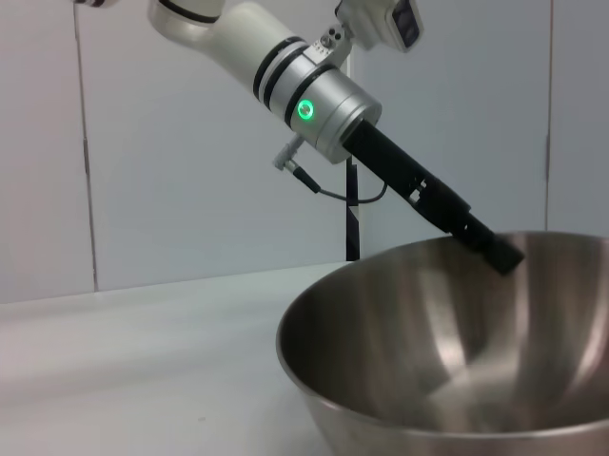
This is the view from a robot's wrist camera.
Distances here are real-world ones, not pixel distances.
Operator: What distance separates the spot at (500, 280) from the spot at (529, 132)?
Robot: Close to 0.300 m.
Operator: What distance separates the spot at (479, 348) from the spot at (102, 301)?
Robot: Close to 0.540 m.
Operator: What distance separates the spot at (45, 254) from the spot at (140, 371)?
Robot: Close to 0.359 m.
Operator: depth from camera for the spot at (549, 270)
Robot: Estimated at 0.400 m.
